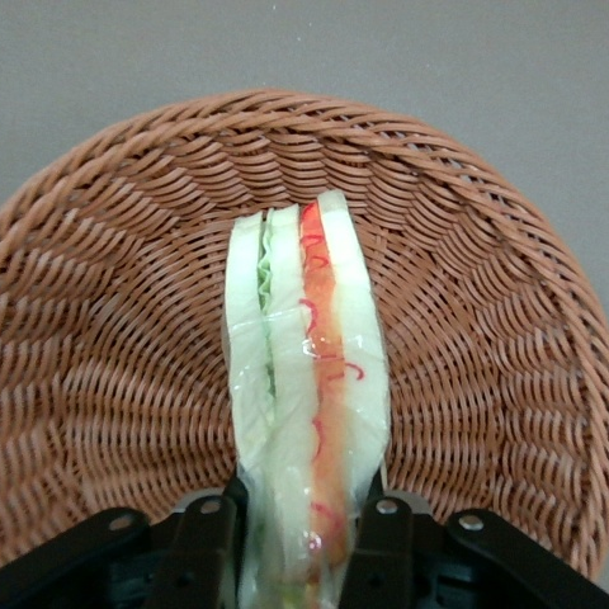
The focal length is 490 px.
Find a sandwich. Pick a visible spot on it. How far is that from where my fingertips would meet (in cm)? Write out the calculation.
Where the fingertips would meet: at (313, 468), depth ≈ 16.3 cm
Sandwich: at (308, 381), depth ≈ 14.7 cm
Forward = object depth - fingertip depth = 14.7 - 16.3 = -1.6 cm
Right of the fingertips ≈ 0.0 cm
Down from the fingertips ≈ -3.2 cm
Distance = sqrt(forward^2 + right^2 + down^2) = sqrt((-1.6)^2 + 0.0^2 + (-3.2)^2) = 3.6 cm
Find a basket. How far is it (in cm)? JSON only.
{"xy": [497, 330], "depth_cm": 23.7}
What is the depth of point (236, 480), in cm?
13.3
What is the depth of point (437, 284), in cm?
24.0
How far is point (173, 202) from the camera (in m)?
0.22
